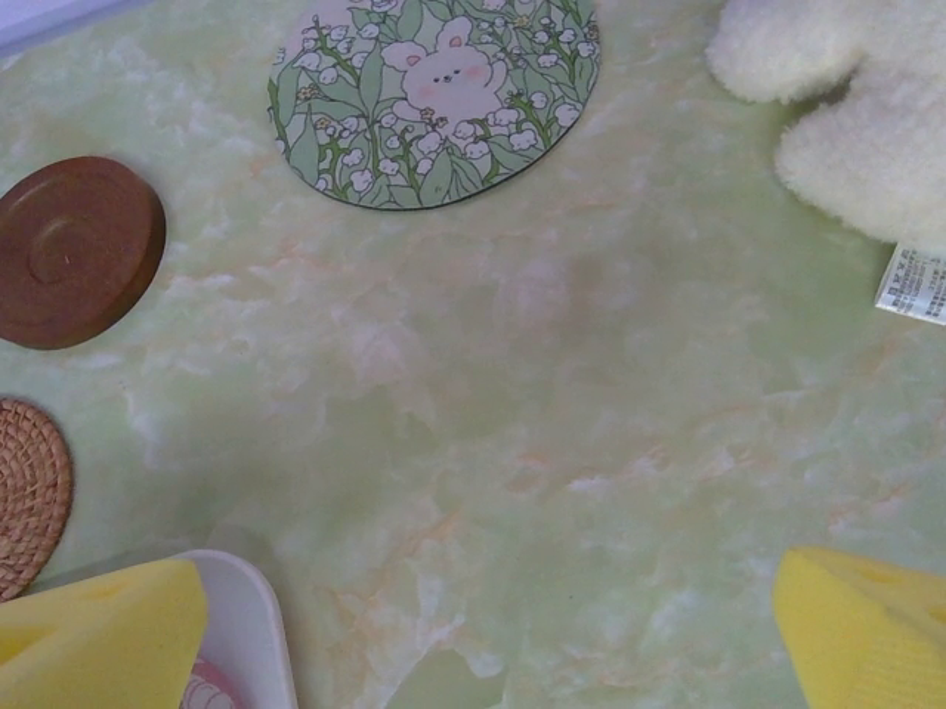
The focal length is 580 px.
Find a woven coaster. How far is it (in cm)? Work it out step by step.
Position in the image: (22, 494)
Endpoints: (36, 408), (36, 576)
Span in the image = 576 − 408 = 168 px
True span ≈ 7.8 cm
Depth = focal length × true span ÷ span in the image = 580 × 7.8 ÷ 168 = 26.9 cm
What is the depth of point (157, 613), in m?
0.08
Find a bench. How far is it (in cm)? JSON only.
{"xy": [590, 443], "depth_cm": 23.3}
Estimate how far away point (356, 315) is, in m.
0.27
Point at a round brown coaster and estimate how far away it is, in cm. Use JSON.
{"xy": [74, 250], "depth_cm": 30.0}
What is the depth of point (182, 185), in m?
0.31
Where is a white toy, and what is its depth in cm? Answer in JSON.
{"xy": [858, 104], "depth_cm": 21.2}
